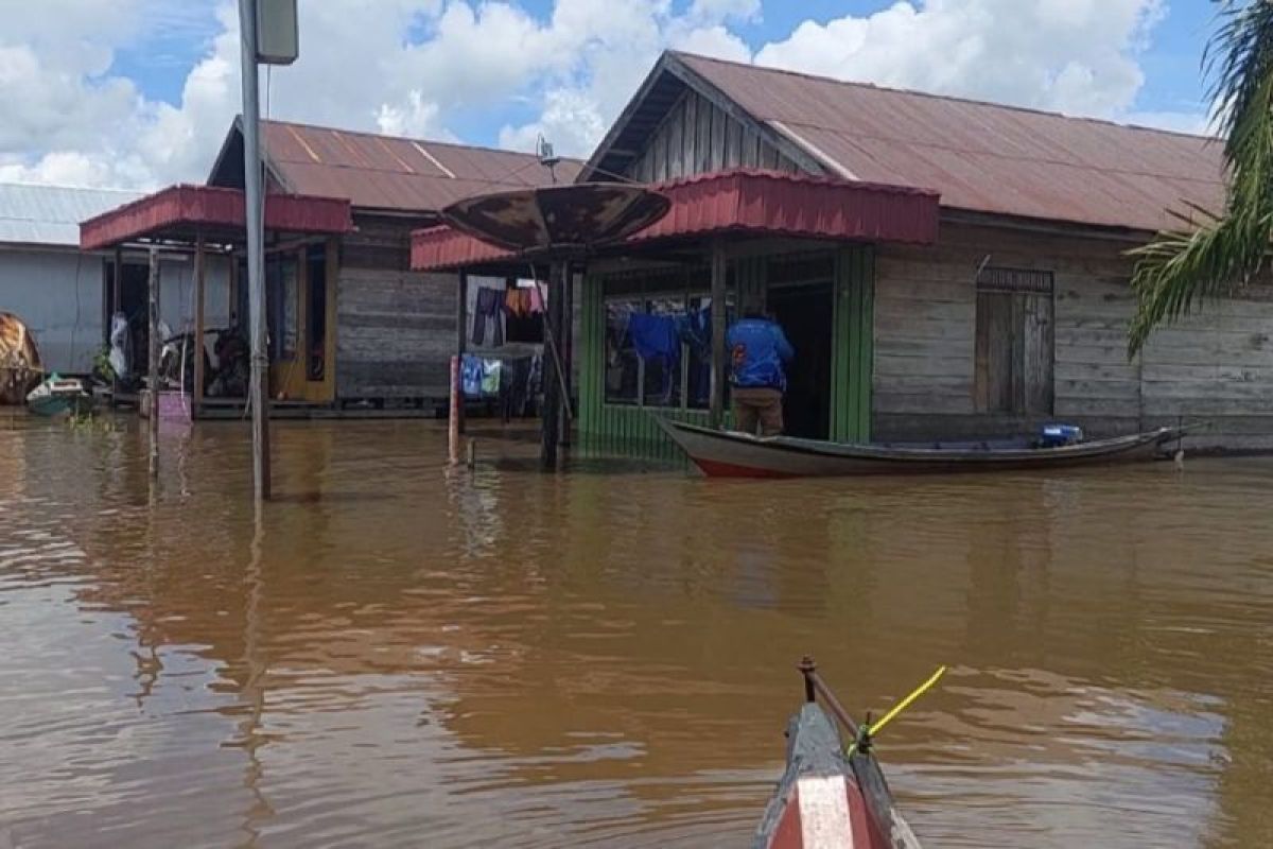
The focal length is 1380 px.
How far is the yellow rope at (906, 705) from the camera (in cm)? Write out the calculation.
Edge pixels: (867, 735), (947, 667)
True span ≈ 26.9 cm
Span in the image = sqrt((947 - 867)^2 + (735 - 667)^2) = 105 px
Depth = focal length * true span / span in the image = 1380 * 26.9 / 105 = 353.5 cm
